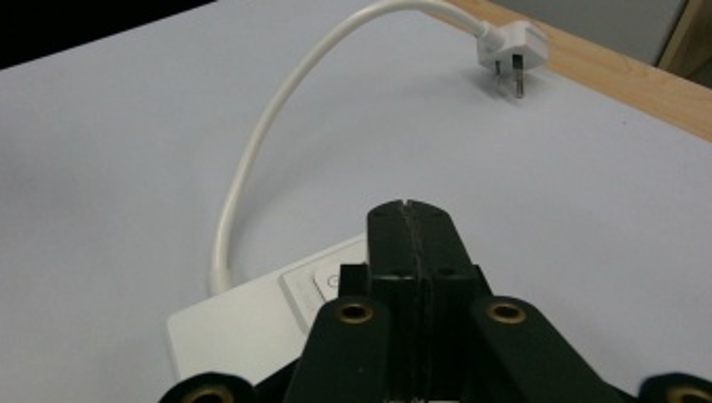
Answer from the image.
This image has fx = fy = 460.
the surface at column 181, row 200 compared to the surface at column 437, row 66, nearer - The surface at column 181, row 200
distance camera to the surface at column 64, row 267 - 21.1 centimetres
more distant of the surface at column 143, row 309 / the surface at column 570, row 133 - The surface at column 570, row 133
the surface at column 137, row 175 vs the surface at column 524, row 217 nearer - The surface at column 524, row 217
estimated 3D distance, the surface at column 137, row 175 to the surface at column 524, row 217 - 20.6 centimetres
